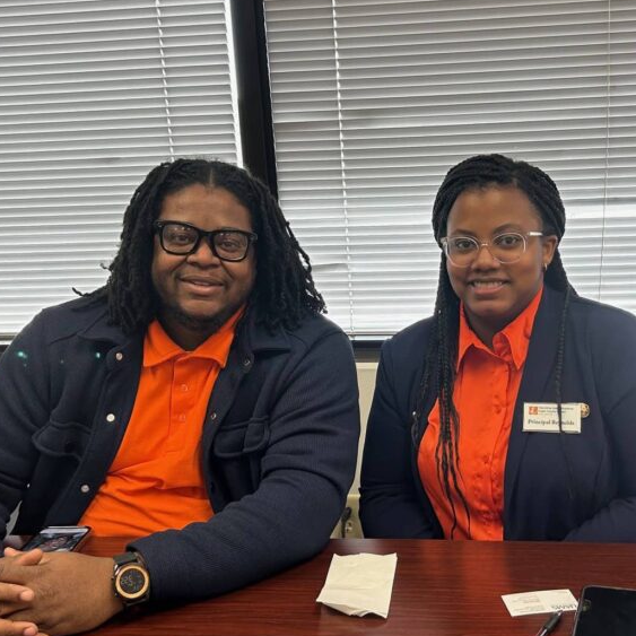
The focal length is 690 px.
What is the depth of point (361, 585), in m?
1.095
